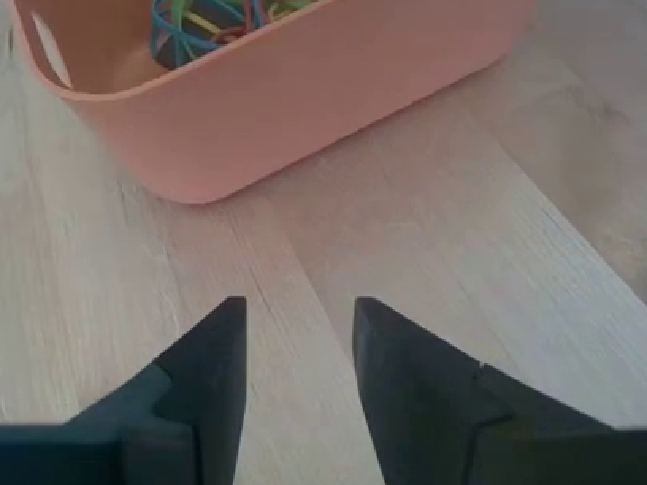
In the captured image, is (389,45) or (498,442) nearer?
(498,442)

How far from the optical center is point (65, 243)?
213 mm

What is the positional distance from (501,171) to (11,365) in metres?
0.21

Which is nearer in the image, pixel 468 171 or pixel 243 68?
pixel 243 68

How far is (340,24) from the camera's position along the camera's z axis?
158mm

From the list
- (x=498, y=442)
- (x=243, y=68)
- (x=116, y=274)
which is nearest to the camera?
(x=498, y=442)

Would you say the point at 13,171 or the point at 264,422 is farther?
the point at 13,171

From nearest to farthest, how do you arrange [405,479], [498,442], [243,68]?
[498,442], [405,479], [243,68]

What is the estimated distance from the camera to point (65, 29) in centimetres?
23.4

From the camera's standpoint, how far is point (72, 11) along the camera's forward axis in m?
0.23

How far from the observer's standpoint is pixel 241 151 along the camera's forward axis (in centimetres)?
18.6

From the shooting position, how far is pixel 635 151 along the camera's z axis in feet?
0.70

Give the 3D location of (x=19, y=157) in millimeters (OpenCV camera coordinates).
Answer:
(-155, -43, 244)

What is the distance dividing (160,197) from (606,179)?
0.18 meters

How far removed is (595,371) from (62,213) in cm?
21.6

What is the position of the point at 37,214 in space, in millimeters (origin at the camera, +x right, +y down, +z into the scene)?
(-133, -13, 223)

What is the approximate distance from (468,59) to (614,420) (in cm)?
14.1

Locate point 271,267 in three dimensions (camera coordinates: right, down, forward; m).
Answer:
(-0.021, 0.009, 0.199)

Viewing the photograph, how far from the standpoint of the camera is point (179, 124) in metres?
0.16

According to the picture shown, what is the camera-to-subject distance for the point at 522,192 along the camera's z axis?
0.680ft

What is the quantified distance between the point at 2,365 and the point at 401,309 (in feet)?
0.50

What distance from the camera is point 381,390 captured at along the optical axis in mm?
93

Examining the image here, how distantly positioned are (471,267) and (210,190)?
0.333 feet
